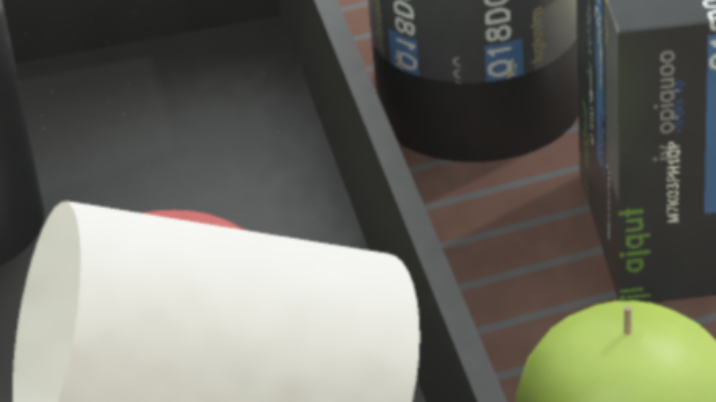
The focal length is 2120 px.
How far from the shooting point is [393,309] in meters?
0.630

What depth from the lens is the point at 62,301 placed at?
0.607 meters

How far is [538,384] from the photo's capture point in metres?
0.687

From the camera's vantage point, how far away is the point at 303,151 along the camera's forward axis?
2.929 ft

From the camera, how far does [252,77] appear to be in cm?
94.1

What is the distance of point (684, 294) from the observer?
799 millimetres

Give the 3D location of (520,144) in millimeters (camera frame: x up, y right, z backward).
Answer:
(23, 67, -879)

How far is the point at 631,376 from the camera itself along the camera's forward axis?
2.204ft

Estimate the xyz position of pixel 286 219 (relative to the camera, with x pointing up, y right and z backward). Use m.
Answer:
(-0.008, -0.029, -0.855)

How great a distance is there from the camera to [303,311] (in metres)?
0.617

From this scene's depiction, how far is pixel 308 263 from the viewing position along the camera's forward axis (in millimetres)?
629
